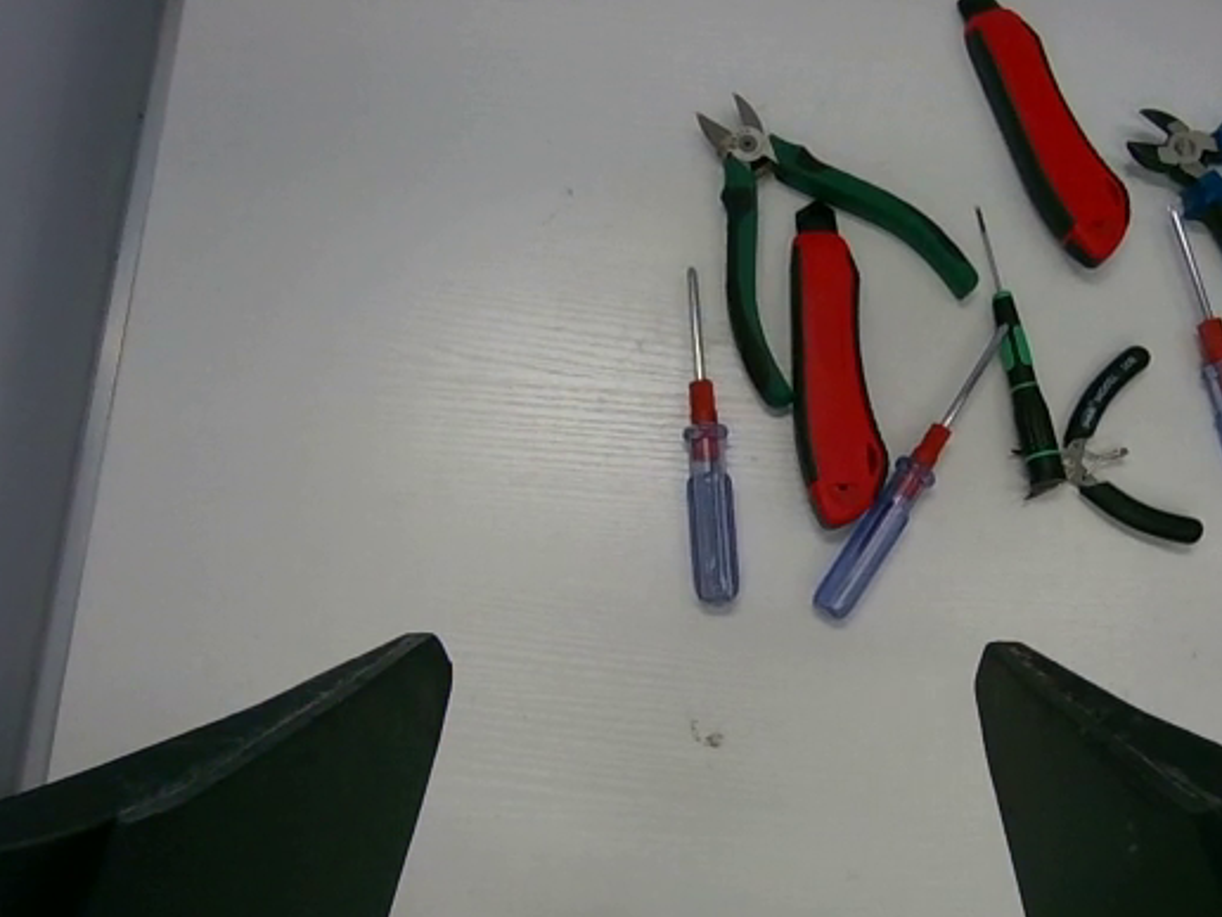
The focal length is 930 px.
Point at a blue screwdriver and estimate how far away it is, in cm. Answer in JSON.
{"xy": [711, 491], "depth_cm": 41.6}
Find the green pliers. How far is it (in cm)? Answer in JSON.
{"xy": [751, 152], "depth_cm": 43.6}
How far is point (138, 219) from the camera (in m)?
0.425
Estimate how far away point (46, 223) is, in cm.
41.2
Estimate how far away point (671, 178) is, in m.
0.443
